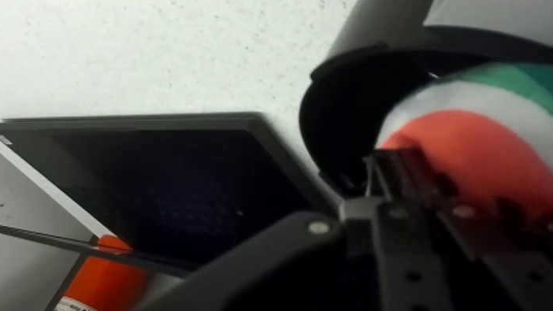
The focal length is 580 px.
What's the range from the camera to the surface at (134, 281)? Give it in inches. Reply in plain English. From the lens, the surface at (134, 281) is about 31.8 in away.
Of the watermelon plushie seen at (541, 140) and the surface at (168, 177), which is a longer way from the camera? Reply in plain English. Of the watermelon plushie seen at (541, 140) and the surface at (168, 177), the one farther from the camera is the surface at (168, 177).
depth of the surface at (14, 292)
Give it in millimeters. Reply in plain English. The z-distance from the camera to the surface at (14, 292) is 820 mm.
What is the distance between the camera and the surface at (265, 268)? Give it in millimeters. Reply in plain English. The surface at (265, 268) lies at roughly 108 mm from the camera.
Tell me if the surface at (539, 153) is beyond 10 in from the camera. no
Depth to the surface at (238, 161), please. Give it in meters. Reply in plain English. The camera is separated from the surface at (238, 161) by 0.407 m.
